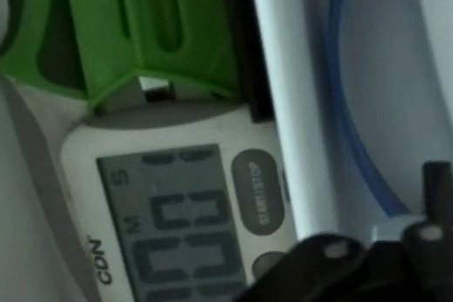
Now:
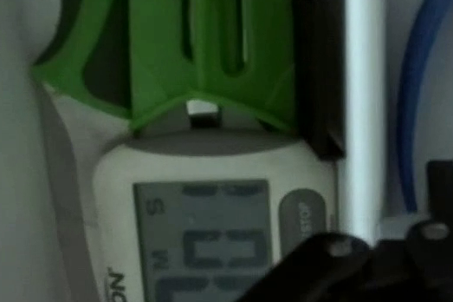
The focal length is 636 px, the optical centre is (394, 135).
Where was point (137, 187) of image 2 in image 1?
[100, 161]
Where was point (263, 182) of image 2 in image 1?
[214, 146]
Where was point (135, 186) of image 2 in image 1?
[98, 160]
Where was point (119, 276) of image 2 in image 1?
[98, 242]
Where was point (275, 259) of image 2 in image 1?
[236, 214]
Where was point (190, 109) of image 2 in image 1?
[144, 85]
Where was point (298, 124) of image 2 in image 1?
[240, 90]
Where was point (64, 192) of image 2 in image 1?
[42, 171]
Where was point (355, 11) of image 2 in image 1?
out of view
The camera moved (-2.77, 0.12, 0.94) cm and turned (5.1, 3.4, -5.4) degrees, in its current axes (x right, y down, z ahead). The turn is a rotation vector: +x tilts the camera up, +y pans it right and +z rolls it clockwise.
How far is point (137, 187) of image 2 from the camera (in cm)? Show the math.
Same point in image 1: (100, 161)
Lens distortion: small
With the camera's turn undone = (100, 161) rotated by (-5.1, -3.4, 5.4) degrees = (47, 189)
Disparity in x = 47 - 137 = -90 px
Pixels from centre = 47 - 394 = -347 px
Depth = (focal length · move right - pixels from centre · move ahead) / disparity = (636 · (-2.77) - (-347) · 0.94) / (-90) = (-1761.72 - (-326.18)) / (-90) = -1435.54 / (-90) = 16.0 cm
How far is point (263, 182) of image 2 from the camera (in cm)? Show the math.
Same point in image 1: (214, 146)
Lens distortion: small
With the camera's turn undone = (214, 146) rotated by (-5.1, -3.4, 5.4) degrees = (169, 184)
Disparity in x = 169 - 263 = -94 px
Pixels from centre = 169 - 394 = -225 px
Depth = (focal length · move right - pixels from centre · move ahead) / disparity = (636 · (-2.77) - (-225) · 0.94) / (-94) = (-1761.72 - (-211.5)) / (-94) = -1550.22 / (-94) = 16.5 cm
